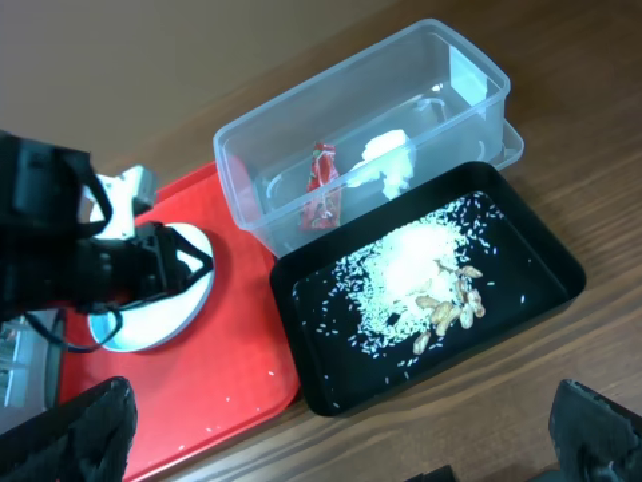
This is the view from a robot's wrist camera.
> I want to know the distance between the gripper fingertips and the red tray at x=214, y=380.
[a] 41.3 cm
[b] 65.7 cm
[c] 166.3 cm
[d] 104.5 cm
[a]
> my fingertips and the black tray at x=528, y=267, less than 80 cm apart?
[a] Yes
[b] No
[a]
> Quick one: depth of the small red wrapper at x=321, y=209?
[a] 86.8 cm
[b] 45.3 cm
[b]
